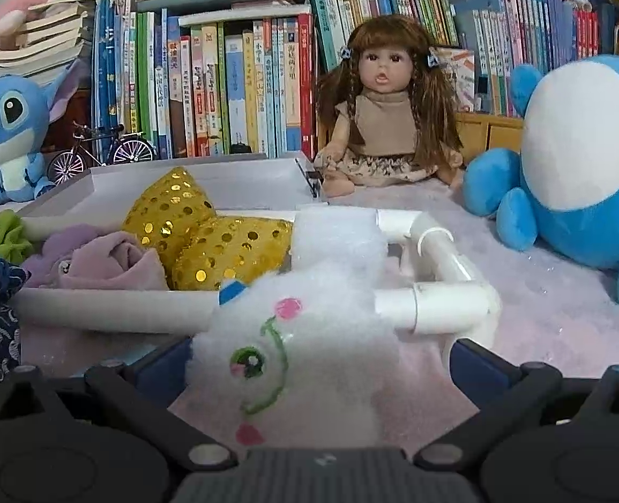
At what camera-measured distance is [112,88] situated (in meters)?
0.525

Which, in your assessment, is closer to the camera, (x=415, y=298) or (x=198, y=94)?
(x=415, y=298)

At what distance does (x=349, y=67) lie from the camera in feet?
1.519

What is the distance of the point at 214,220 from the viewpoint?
23.8 centimetres

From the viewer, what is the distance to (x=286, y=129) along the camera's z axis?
1.958 feet

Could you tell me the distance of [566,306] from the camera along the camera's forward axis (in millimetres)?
231

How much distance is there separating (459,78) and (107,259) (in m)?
0.533

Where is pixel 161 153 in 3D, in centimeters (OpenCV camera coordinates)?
(-23.9, -15.5, 59.7)

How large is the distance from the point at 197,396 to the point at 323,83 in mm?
462

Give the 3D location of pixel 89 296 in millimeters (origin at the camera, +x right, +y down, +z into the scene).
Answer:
(-108, 22, 174)

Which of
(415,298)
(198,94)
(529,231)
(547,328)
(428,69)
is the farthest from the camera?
(198,94)

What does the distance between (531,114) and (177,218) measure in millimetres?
305

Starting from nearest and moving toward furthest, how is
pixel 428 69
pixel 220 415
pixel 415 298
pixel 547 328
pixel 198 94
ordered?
pixel 220 415
pixel 415 298
pixel 547 328
pixel 428 69
pixel 198 94

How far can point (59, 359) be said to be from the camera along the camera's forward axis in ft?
0.623

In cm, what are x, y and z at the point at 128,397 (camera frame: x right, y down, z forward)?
(-3.8, 3.0, 7.3)

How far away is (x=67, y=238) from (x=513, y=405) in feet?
0.912

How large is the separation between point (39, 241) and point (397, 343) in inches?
11.14

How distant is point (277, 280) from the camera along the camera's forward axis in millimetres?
148

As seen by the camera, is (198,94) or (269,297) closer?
(269,297)

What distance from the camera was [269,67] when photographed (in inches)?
21.94

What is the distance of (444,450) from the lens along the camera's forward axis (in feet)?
0.188

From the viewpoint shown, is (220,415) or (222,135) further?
(222,135)

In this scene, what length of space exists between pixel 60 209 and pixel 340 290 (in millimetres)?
393
